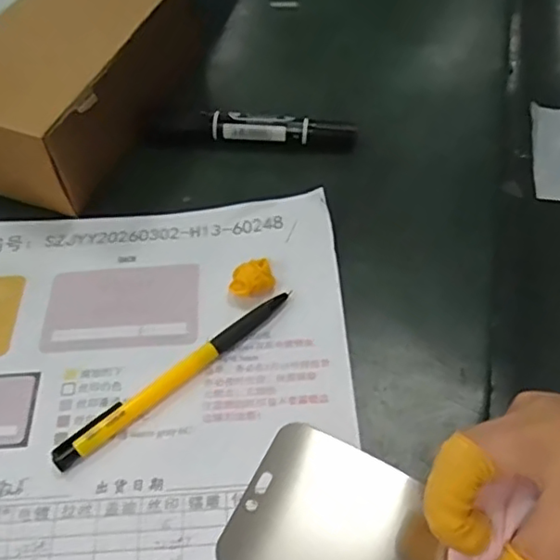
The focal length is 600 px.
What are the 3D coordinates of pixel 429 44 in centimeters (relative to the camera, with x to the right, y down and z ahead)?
(12.3, -19.4, 49.3)

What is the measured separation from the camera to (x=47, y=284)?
34.5 centimetres

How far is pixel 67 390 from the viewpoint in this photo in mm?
306

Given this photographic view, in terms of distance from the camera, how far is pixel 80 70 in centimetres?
35.8

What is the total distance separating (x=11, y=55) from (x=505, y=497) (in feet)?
1.211

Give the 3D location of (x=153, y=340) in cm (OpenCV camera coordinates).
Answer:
(-6.8, 3.3, 32.2)

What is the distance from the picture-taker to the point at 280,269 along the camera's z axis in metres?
0.346

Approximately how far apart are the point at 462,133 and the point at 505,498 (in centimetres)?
26.9

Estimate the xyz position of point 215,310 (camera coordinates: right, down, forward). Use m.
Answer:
(-0.036, 0.017, 0.332)

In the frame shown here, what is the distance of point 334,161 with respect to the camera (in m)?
0.392

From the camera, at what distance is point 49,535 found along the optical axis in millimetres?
265

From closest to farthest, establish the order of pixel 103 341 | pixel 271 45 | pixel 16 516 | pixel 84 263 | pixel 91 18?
pixel 16 516
pixel 103 341
pixel 84 263
pixel 91 18
pixel 271 45

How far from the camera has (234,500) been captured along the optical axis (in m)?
0.272

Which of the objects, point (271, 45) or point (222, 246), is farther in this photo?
point (271, 45)

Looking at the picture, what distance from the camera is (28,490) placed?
10.92 inches

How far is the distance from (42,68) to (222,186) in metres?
0.129

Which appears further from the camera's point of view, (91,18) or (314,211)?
(91,18)

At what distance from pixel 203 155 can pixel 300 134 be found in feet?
0.216

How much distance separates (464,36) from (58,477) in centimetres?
43.7

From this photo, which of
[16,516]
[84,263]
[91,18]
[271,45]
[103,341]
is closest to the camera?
[16,516]

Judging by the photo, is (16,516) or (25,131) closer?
(16,516)

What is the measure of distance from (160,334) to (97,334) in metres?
0.034

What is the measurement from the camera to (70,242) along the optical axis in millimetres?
364
